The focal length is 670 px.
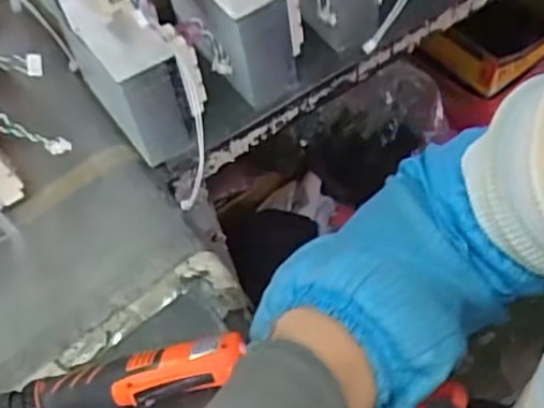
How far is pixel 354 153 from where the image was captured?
3.936 feet

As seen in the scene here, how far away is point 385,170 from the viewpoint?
4.005ft

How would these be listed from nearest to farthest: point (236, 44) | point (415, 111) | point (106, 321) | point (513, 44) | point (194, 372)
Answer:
1. point (194, 372)
2. point (106, 321)
3. point (236, 44)
4. point (415, 111)
5. point (513, 44)

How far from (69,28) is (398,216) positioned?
0.48m

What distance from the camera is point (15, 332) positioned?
2.181ft

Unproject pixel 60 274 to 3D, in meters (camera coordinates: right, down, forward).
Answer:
(-0.208, 0.072, 0.681)

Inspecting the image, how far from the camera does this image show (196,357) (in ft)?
1.88

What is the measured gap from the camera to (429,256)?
36.0 centimetres

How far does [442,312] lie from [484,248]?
0.05 metres

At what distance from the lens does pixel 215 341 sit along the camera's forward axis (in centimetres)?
57.4

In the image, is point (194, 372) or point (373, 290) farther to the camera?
point (194, 372)

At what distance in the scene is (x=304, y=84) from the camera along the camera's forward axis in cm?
83.3

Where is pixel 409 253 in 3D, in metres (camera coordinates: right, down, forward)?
(0.074, 0.027, 0.354)

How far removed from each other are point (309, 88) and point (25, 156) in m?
0.33

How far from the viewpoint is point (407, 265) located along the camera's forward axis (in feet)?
1.12

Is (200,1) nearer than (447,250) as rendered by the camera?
No

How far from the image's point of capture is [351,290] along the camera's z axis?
321mm

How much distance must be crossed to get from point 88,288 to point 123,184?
14.0 centimetres

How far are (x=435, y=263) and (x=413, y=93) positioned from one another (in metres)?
0.83

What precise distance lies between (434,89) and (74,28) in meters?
0.64

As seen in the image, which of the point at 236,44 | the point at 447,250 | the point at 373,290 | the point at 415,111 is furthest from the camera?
the point at 415,111

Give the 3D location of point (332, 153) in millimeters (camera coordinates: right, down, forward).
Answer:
(108, -87, 1192)

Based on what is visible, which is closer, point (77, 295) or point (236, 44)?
point (77, 295)
